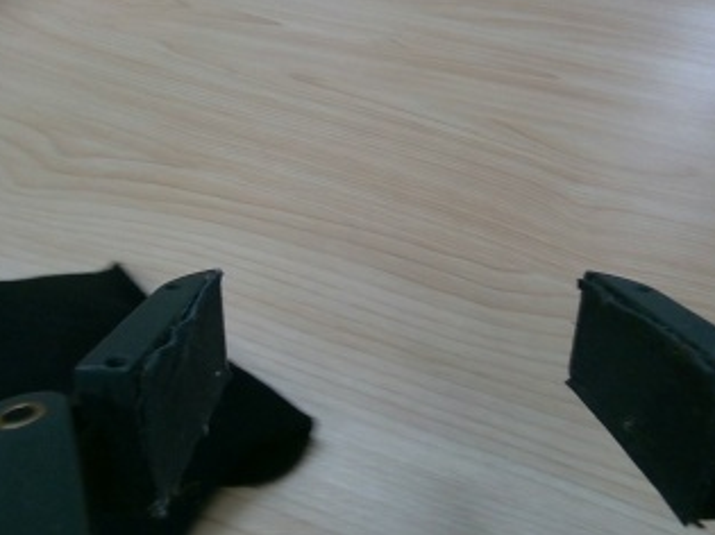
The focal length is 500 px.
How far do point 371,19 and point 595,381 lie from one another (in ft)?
0.994

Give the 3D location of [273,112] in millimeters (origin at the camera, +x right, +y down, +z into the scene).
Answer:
(-44, -82, 260)

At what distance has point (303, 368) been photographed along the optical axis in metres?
0.168

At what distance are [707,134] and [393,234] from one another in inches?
7.06

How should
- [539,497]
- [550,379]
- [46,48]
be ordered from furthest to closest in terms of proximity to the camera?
[46,48], [550,379], [539,497]

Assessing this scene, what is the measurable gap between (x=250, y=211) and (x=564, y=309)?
0.133 metres

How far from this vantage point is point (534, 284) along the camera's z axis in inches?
7.51

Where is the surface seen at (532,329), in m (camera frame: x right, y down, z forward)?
(0.063, 0.023, 0.178)

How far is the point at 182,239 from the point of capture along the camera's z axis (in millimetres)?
204

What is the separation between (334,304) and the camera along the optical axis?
7.26 inches

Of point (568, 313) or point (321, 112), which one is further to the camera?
point (321, 112)

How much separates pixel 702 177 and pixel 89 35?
358 millimetres

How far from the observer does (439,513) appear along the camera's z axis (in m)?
0.139

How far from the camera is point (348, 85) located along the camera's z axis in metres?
0.276

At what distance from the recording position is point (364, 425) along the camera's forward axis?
156 mm

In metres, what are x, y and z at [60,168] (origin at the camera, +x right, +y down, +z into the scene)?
(-0.140, -0.047, 0.231)

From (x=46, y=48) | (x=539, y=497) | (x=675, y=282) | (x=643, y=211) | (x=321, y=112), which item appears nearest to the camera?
(x=539, y=497)

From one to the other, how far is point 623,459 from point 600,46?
26.2cm

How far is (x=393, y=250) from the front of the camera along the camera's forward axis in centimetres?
20.1

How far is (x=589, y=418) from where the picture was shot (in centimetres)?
15.7

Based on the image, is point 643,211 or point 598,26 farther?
point 598,26

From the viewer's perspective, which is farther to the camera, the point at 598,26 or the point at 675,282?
the point at 598,26

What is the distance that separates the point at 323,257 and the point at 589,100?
7.09 inches
